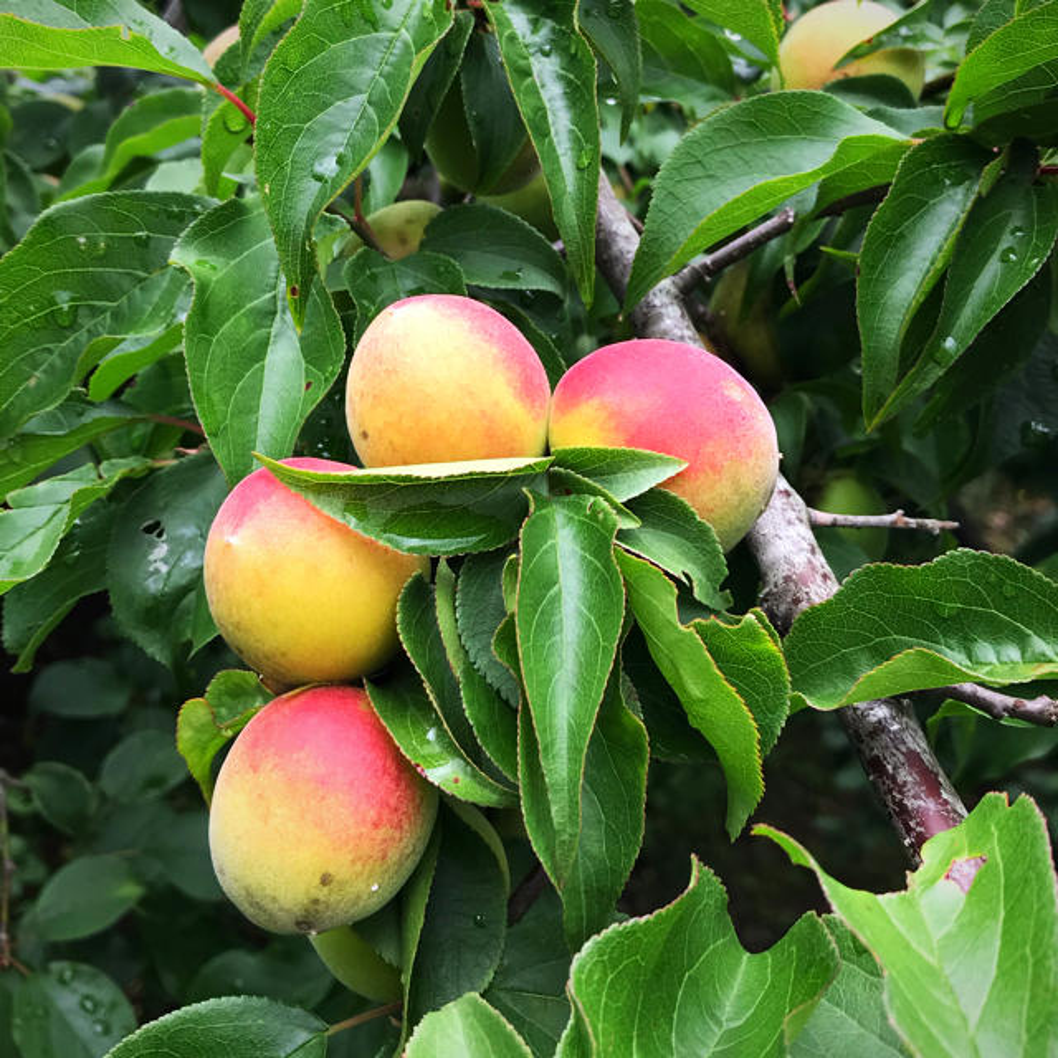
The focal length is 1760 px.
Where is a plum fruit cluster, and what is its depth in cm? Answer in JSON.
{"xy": [344, 582], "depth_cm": 33.5}
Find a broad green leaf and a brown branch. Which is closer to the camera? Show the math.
Broad green leaf: pixel (566, 648), depth ≈ 30.9 cm
Brown branch: pixel (799, 581), depth ≈ 36.4 cm
Compare the depths: 30.9 < 36.4
Closer: broad green leaf
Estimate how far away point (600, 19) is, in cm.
40.1
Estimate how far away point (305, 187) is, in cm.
33.9
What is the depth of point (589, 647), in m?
0.31
